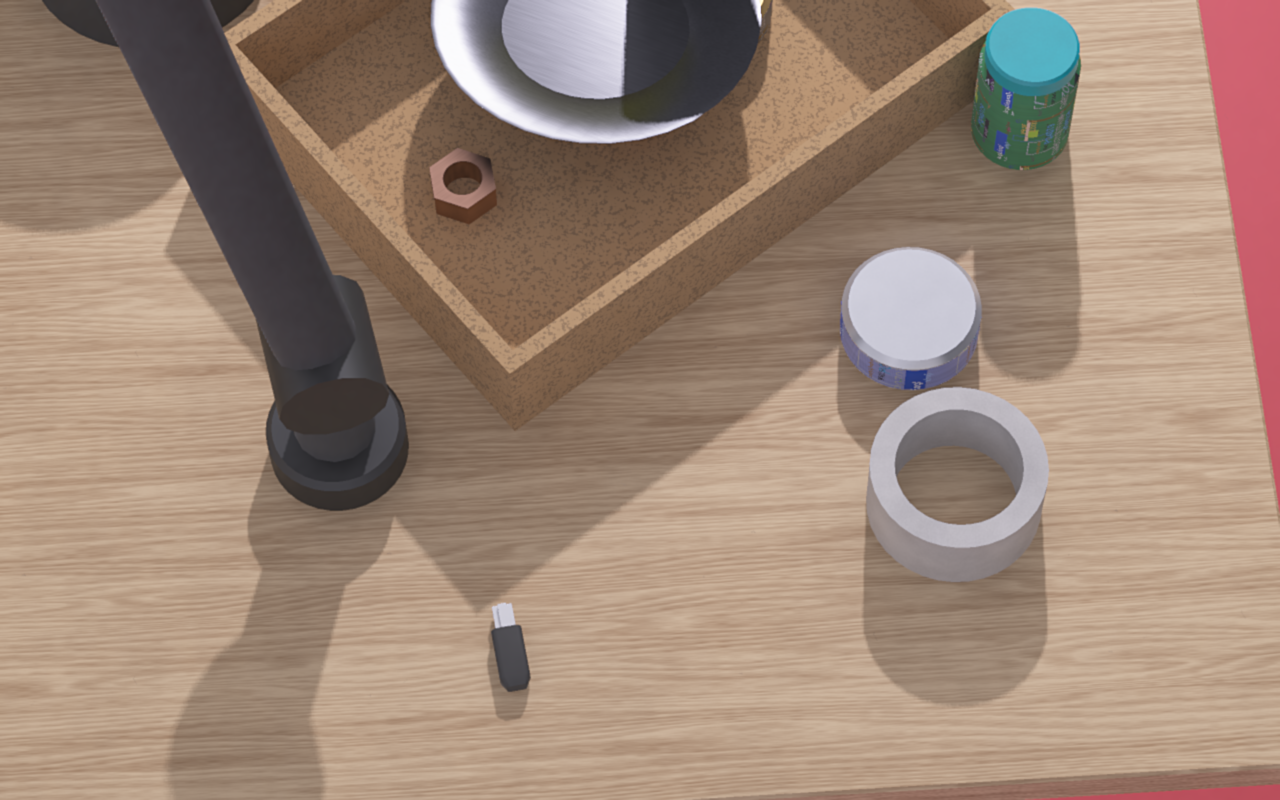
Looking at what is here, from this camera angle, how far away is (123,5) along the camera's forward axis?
1.664 m

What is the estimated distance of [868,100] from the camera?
85.86 inches

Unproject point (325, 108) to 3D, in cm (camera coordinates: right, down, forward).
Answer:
(-20.0, -18.5, 226.7)

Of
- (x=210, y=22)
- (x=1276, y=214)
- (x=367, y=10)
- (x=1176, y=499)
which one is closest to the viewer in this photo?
(x=210, y=22)

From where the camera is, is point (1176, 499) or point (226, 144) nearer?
point (226, 144)

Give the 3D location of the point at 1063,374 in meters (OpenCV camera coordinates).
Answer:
(0.259, -0.016, 2.177)

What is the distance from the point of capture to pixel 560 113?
2.187 m

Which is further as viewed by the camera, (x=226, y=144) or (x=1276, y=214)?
(x=1276, y=214)

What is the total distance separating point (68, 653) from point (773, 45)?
596mm

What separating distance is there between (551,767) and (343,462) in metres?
0.222

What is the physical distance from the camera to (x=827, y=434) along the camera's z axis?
7.085ft

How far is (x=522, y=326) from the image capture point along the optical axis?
2193 millimetres

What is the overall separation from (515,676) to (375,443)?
0.166 meters

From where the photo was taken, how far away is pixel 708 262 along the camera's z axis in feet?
7.130

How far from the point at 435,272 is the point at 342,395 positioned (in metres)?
0.136

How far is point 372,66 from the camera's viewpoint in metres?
2.281

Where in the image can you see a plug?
(509, 649)

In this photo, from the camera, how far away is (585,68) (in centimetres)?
221.7
